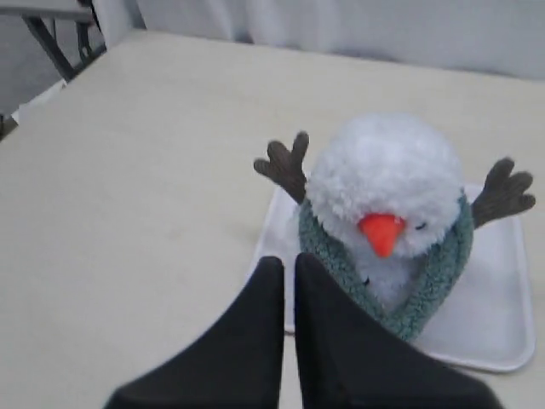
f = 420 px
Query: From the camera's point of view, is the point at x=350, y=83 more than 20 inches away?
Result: Yes
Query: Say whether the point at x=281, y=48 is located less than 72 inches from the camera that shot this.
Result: Yes
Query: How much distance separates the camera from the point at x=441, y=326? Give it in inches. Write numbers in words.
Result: Fifteen inches
